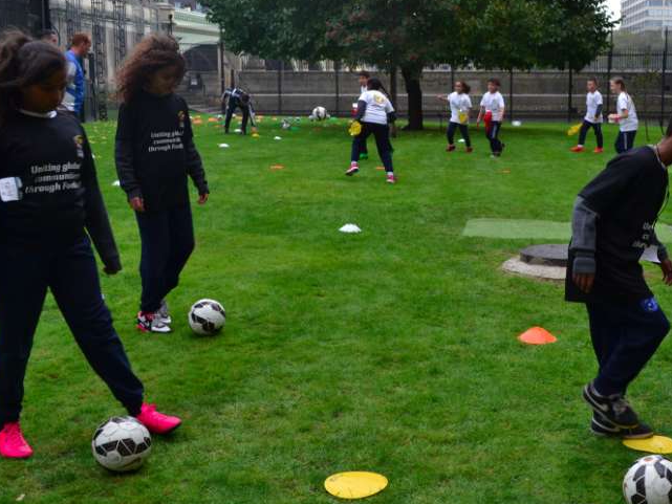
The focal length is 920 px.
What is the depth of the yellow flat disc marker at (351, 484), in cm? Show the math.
Edges: (323, 485), (388, 485)
True size across the view ≈ 31.2 cm
Size in the image = 388 − 323 = 65 px
Depth = focal length × true size ÷ size in the image = 920 × 31.2 ÷ 65 = 441.6 cm
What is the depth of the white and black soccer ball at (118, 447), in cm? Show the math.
Edges: (91, 444), (152, 444)
True size across the view ≈ 29.8 cm
Size in the image = 152 − 91 = 61 px
Depth = focal length × true size ÷ size in the image = 920 × 29.8 ÷ 61 = 449.4 cm
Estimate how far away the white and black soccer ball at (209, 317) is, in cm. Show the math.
Edges: (187, 317), (226, 317)
True size across the view ≈ 29.1 cm
Size in the image = 226 − 187 = 39 px
Depth = focal length × true size ÷ size in the image = 920 × 29.1 ÷ 39 = 686.5 cm
